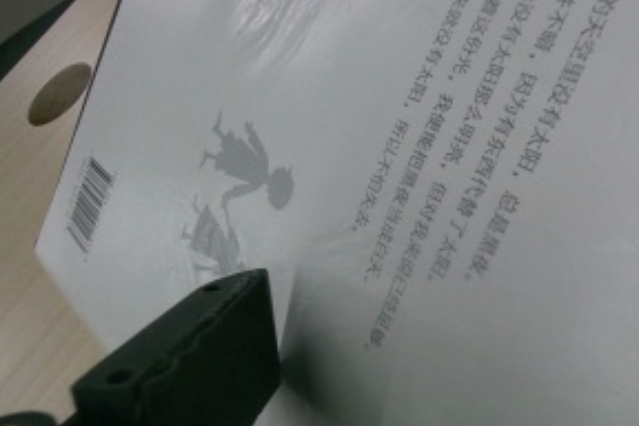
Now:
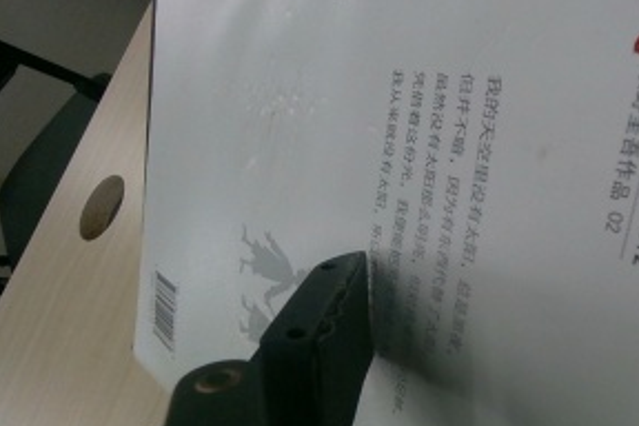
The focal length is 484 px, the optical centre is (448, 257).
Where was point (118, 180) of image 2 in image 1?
[86, 68]
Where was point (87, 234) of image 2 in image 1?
[37, 119]
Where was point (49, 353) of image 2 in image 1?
out of view
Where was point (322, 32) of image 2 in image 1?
out of view
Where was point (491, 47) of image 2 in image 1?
out of view
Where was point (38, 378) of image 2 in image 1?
out of view
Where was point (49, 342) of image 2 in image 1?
out of view
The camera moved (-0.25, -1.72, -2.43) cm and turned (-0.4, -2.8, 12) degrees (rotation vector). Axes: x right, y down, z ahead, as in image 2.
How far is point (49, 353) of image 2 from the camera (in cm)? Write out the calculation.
Match in image 1: out of view, so can't triangulate
Depth by eye ≈ 30.5 cm
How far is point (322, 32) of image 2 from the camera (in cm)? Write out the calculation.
Match in image 1: out of view, so can't triangulate
Depth by eye ≈ 12.5 cm
